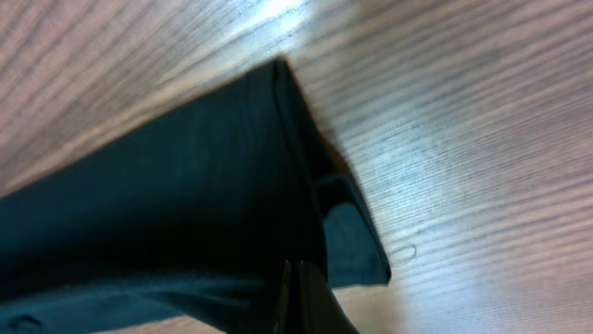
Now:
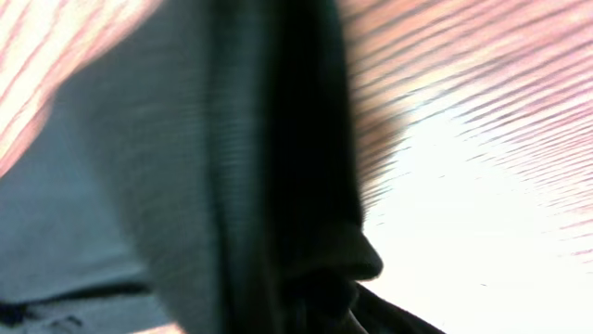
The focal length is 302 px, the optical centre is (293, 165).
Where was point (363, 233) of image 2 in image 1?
[368, 205]
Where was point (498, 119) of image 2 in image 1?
[490, 102]
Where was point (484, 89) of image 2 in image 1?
[480, 76]
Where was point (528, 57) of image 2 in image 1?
[516, 50]
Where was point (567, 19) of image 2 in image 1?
[547, 21]
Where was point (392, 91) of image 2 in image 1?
[404, 76]
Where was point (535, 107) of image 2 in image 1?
[519, 92]
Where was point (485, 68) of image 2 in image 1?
[482, 58]
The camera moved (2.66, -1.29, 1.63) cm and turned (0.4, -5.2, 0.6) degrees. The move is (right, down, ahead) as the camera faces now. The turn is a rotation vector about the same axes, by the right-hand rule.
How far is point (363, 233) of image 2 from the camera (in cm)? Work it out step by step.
Same point in image 1: (368, 205)
Lens distortion: small
With the camera's turn undone = (368, 205) rotated by (-0.4, 5.2, -0.6) degrees = (398, 207)
Disparity in x = 398 - 363 = 35 px
Pixels from centre = 398 - 293 = 105 px
Depth = (focal length × move right - pixels from centre × move ahead) / disparity = (302 × 2.66 - 105 × 1.63) / 35 = (803.32 - 171.15) / 35 = 632.17 / 35 = 18.1 cm
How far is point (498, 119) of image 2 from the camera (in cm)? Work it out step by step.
Same point in image 1: (490, 102)
Lens distortion: small
With the camera's turn undone = (490, 102) rotated by (-0.4, 5.2, -0.6) degrees = (531, 98)
Disparity in x = 531 - 498 = 33 px
Pixels from centre = 531 - 293 = 238 px
Depth = (focal length × move right - pixels from centre × move ahead) / disparity = (302 × 2.66 - 238 × 1.63) / 33 = (803.32 - 387.94) / 33 = 415.38 / 33 = 12.6 cm
